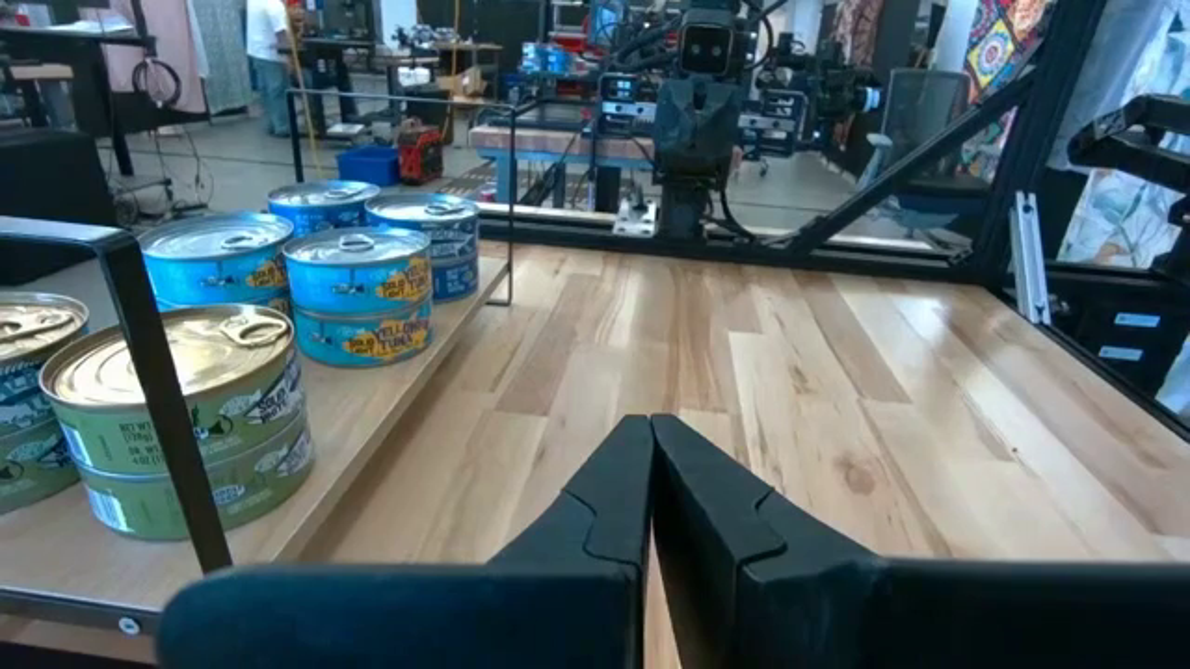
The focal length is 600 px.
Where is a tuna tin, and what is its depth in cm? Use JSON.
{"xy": [237, 365], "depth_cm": 23.2}
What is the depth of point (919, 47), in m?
3.714
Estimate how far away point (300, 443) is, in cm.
26.2
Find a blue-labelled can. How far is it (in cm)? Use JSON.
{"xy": [357, 266], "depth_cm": 33.7}
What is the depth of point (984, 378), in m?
0.496
